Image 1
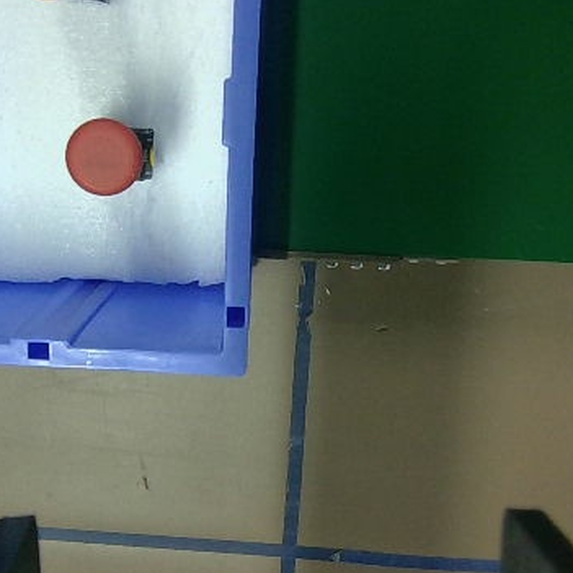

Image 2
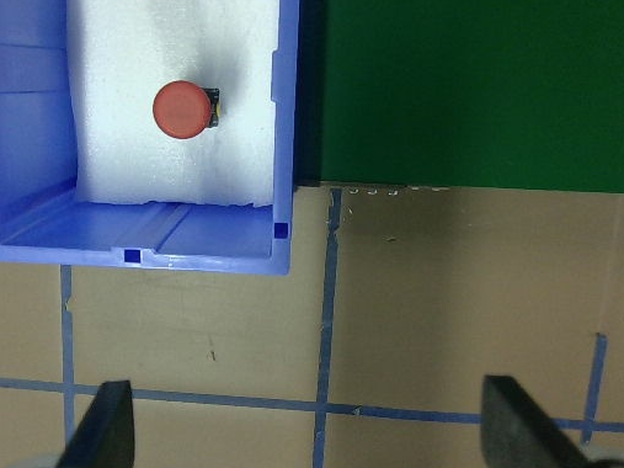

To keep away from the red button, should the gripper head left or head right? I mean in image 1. right
